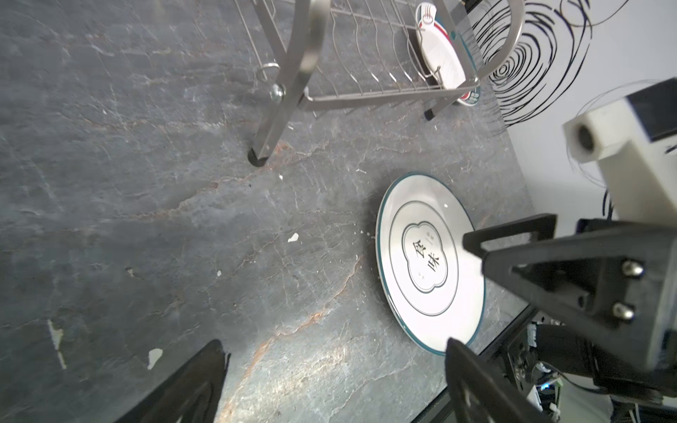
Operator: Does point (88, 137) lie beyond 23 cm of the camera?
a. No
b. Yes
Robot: a
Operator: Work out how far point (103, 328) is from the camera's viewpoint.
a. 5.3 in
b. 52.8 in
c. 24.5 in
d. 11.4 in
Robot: a
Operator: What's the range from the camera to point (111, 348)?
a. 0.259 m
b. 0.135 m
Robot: b
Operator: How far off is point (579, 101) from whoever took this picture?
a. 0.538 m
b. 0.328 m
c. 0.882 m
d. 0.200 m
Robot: a
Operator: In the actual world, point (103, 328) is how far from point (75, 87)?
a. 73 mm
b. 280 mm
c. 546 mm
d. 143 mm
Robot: d
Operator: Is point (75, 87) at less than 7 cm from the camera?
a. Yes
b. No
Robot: b
